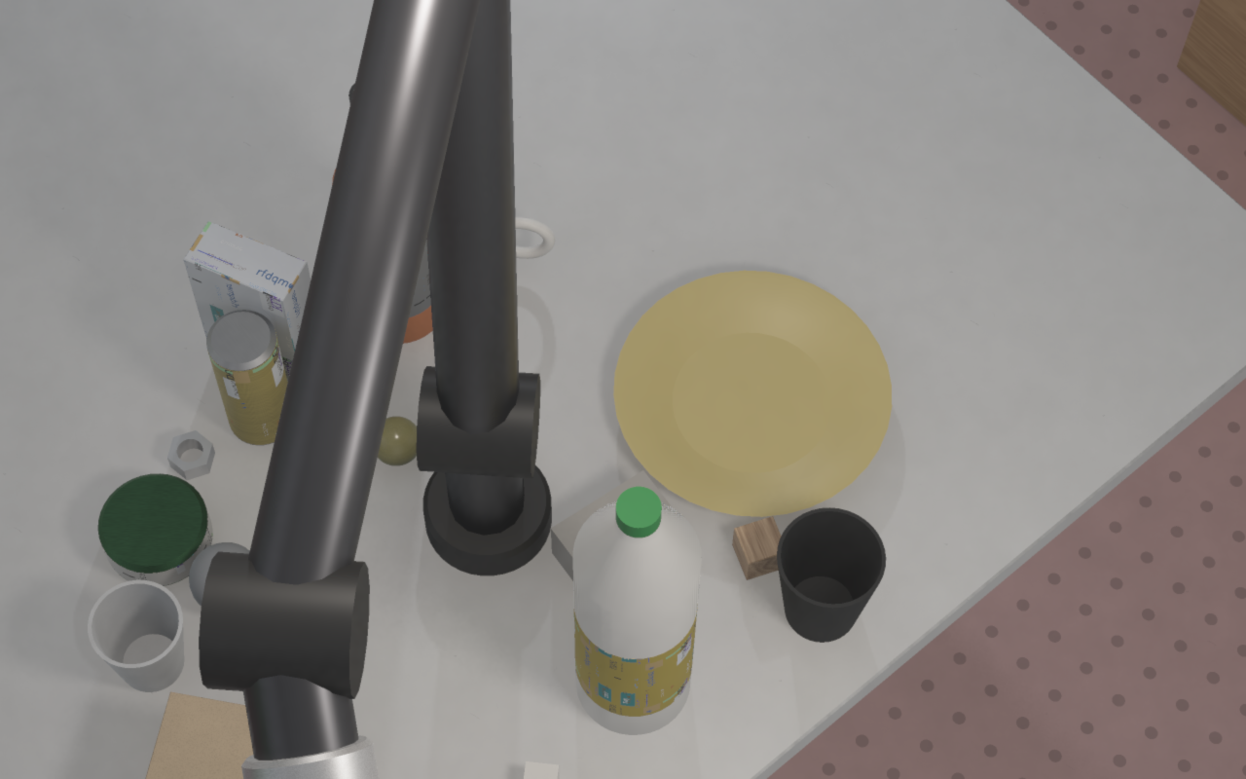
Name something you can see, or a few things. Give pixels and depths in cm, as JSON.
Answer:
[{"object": "cup", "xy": [828, 572], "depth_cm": 189.7}, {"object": "can", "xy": [154, 529], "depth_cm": 188.4}]

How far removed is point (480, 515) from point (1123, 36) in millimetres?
1524

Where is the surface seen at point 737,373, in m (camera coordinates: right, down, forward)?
(0.093, -0.013, 1.988)

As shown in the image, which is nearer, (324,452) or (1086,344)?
(324,452)

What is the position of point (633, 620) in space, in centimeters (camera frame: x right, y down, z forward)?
(0.7, 15.6, 164.8)

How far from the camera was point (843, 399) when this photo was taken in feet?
6.47

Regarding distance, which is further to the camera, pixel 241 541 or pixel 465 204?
pixel 241 541

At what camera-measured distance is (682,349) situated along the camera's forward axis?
1995mm

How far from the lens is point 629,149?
2094mm

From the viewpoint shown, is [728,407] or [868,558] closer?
[868,558]

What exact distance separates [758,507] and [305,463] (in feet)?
2.11

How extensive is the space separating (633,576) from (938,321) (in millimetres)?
503

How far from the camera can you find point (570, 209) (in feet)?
6.78

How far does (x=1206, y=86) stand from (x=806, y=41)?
3.405ft

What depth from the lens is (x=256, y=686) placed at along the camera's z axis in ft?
4.41

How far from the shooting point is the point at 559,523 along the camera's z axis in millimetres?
1877

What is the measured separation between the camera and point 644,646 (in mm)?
1689

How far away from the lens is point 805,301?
2004 mm
